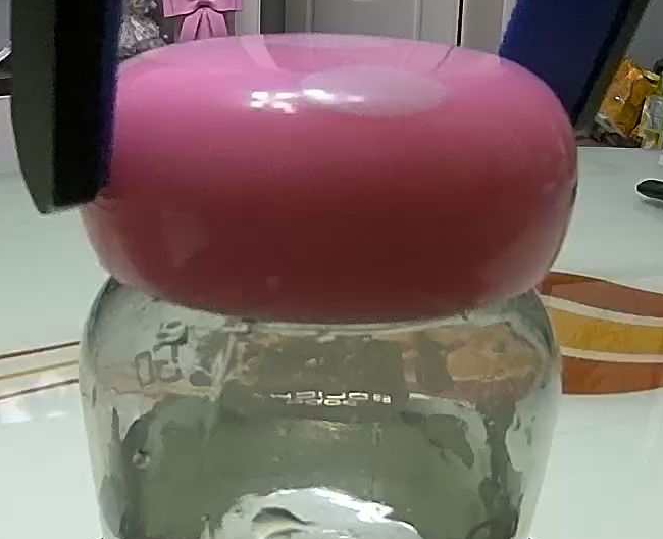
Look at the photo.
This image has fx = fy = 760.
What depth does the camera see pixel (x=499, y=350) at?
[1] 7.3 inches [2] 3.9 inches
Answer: 2
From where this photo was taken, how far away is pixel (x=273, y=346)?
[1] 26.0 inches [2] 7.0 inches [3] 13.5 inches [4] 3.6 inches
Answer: 4
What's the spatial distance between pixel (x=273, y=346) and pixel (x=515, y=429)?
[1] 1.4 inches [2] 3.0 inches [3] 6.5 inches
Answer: 1
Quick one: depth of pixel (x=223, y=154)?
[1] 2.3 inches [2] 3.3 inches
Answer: 2
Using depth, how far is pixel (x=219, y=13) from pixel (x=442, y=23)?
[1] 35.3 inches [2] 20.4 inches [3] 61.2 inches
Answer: 1
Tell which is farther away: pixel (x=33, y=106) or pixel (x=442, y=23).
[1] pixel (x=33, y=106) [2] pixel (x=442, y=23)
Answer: 2
